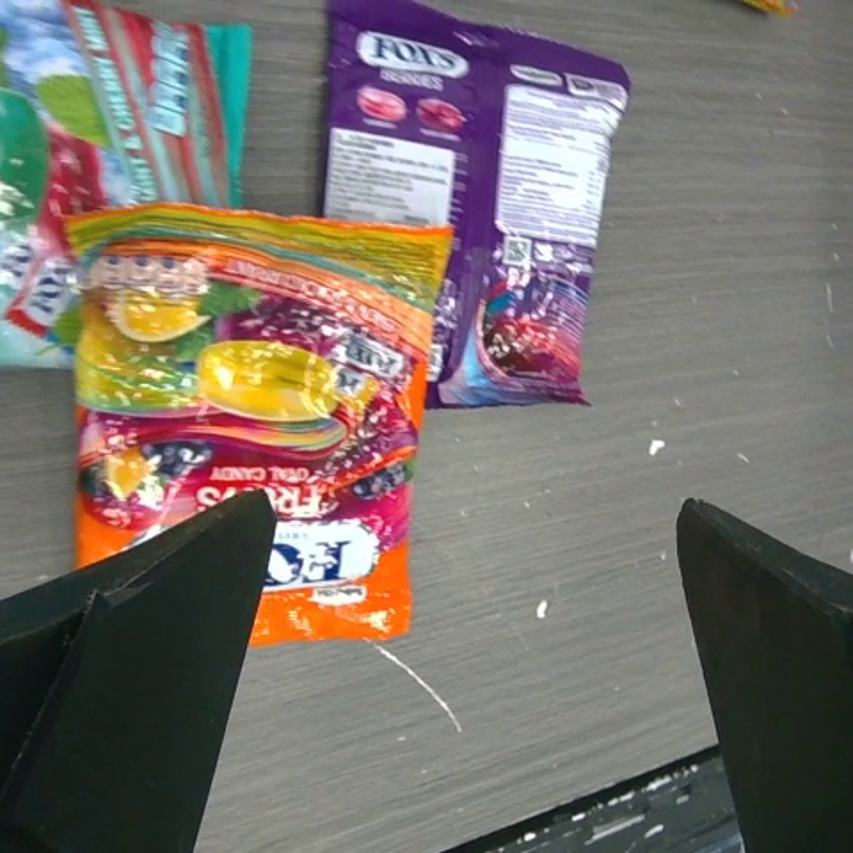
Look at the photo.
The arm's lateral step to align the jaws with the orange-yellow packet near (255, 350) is 8 cm to the left.
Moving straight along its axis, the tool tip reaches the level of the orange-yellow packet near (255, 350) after 10 cm.
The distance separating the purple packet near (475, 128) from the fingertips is 20 cm.
